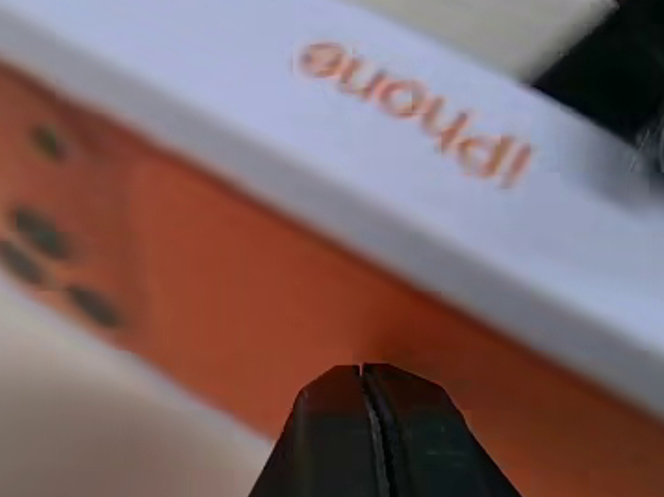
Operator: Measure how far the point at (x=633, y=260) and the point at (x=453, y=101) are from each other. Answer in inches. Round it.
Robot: About 1 inch.
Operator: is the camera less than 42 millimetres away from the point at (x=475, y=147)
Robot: No
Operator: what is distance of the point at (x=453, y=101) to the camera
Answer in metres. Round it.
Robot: 0.09 metres, roughly.
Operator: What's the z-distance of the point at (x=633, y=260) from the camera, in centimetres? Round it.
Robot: Approximately 8 centimetres.
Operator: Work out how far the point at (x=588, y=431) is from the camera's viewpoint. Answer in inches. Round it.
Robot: I'd estimate 4 inches.
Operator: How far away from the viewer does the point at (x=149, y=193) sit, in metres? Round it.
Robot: The camera is 0.11 metres from the point at (x=149, y=193).
